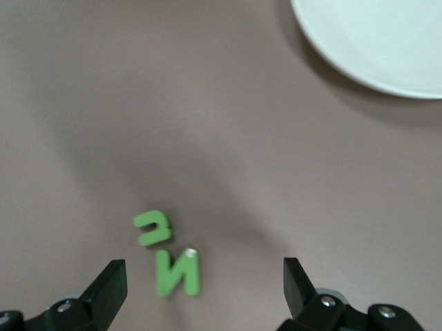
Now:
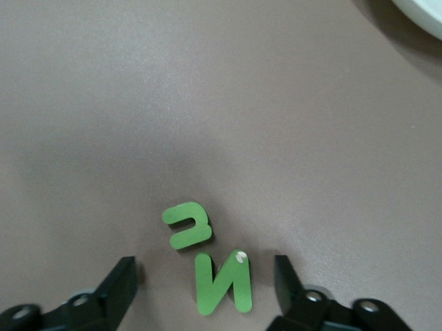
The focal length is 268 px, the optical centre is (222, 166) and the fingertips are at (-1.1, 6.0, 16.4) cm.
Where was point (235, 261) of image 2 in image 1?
[187, 256]
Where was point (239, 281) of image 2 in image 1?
[189, 271]
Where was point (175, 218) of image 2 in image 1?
[142, 223]
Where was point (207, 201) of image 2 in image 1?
[169, 209]
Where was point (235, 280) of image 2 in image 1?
[187, 270]
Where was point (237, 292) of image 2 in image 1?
[187, 280]
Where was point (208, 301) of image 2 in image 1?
[165, 286]
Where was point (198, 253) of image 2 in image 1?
[160, 249]
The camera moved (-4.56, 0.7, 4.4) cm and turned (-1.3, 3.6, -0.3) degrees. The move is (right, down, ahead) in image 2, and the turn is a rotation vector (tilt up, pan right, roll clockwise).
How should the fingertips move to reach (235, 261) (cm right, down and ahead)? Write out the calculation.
Match in image 1: (187, 256)
Lens distortion: small
With the camera's turn undone = (187, 256) rotated by (1.3, -3.6, 0.3) degrees = (170, 250)
Parallax in x = 170 - 235 = -65 px
Pixels from centre = 170 - 222 = -52 px
Depth = (focal length * move right - pixels from centre * move ahead) / parallax = (268 * (-4.56) - (-52) * 4.4) / (-65) = (-1222.08 - (-228.8)) / (-65) = -993.28 / (-65) = 15.3 cm
Right of the camera = (x - centre x) * depth / focal length = (235 - 222) * 15.3 / 268 = 0.7 cm
Down from the camera = (y - centre y) * depth / focal length = (261 - 166) * 15.3 / 268 = 5.4 cm
From the fingertips = (right, down, depth) - fingertips = (0.7, 5.4, 15.3) - (-1.1, 6.0, 16.4) = (1.8, -0.6, -1.1) cm
If I closed now, would that point be between the fingertips? yes
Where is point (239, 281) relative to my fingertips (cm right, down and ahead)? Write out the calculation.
Match in image 1: (189, 271)
Lens distortion: small
With the camera's turn undone = (189, 271) rotated by (1.3, -3.6, 0.3) degrees = (172, 265)
Parallax in x = 172 - 239 = -67 px
Pixels from centre = 172 - 222 = -50 px
Depth = (focal length * move right - pixels from centre * move ahead) / parallax = (268 * (-4.56) - (-50) * 4.4) / (-67) = (-1222.08 - (-220)) / (-67) = -1002.08 / (-67) = 15.0 cm
Right of the camera = (x - centre x) * depth / focal length = (239 - 222) * 15.0 / 268 = 1.0 cm
Down from the camera = (y - centre y) * depth / focal length = (281 - 166) * 15.0 / 268 = 6.4 cm
From the fingertips = (right, down, depth) - fingertips = (1.0, 6.4, 15.0) - (-1.1, 6.0, 16.4) = (2.1, 0.4, -1.4) cm
If I closed now, would that point be between the fingertips? yes
